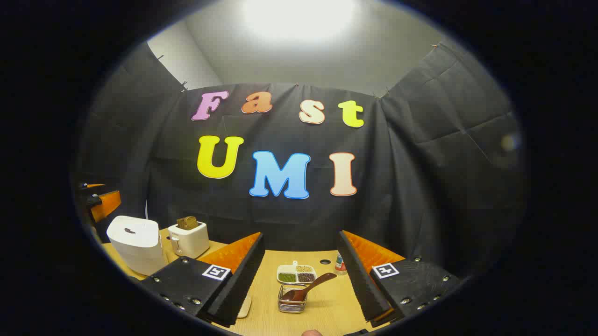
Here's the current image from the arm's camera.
Input: Determine whether the point at (403, 98) is located at a distance greater than 50 inches from the camera.
Output: nope
Input: Could you estimate how far the point at (328, 89) is from the camera, in inches?
Output: Roughly 41.3 inches.
Input: How far are the point at (376, 144) and the point at (400, 145) from each other, in inches?
Output: It's about 6.7 inches.
Input: What depth would a depth sensor at the camera report for the point at (372, 154), in inches?
Output: That's 36.5 inches.
Input: Is the point at (400, 145) or the point at (388, 106) the nearer one?
Output: That would be the point at (400, 145).
